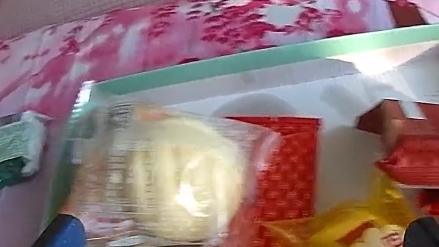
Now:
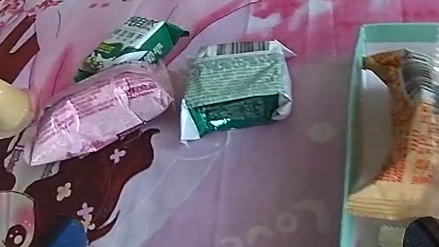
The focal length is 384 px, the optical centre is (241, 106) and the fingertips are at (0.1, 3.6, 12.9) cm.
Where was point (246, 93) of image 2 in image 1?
[0, 159]
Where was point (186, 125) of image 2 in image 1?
out of view
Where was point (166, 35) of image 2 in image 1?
out of view
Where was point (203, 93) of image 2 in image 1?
out of view
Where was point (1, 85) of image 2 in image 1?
out of view
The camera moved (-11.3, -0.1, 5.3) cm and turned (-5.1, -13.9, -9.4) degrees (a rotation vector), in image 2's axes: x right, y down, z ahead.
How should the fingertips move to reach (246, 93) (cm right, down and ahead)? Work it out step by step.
Same point in image 1: (0, 159)
Lens distortion: too large to triangulate
Depth ≈ 21.0 cm
Right of the camera = (x - centre x) · depth / focal length = (246 - 241) · 21.0 / 384 = 0.3 cm
Down from the camera = (y - centre y) · depth / focal length = (93 - 106) · 21.0 / 384 = -0.7 cm
Offset = (right, down, depth) - fingertips = (0.3, -0.7, 21.0) - (0.1, 3.6, 12.9) = (0.2, -4.3, 8.1) cm
Between the fingers? no
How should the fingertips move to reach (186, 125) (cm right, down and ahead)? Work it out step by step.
Same point in image 1: out of view, so can't triangulate
Depth ≈ 21.9 cm
Right of the camera = (x - centre x) · depth / focal length = (186 - 241) · 21.9 / 384 = -3.1 cm
Down from the camera = (y - centre y) · depth / focal length = (125 - 106) · 21.9 / 384 = 1.1 cm
Offset = (right, down, depth) - fingertips = (-3.1, 1.1, 21.9) - (0.1, 3.6, 12.9) = (-3.2, -2.5, 9.0) cm
Between the fingers? no
